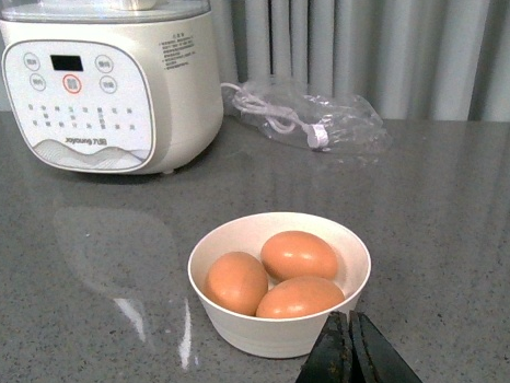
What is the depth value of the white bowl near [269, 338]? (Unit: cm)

~24.8 cm

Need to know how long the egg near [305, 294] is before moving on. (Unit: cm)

~4.9 cm

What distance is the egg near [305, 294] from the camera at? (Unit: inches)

~10.1 in

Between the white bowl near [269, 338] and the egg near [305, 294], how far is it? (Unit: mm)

~33 mm

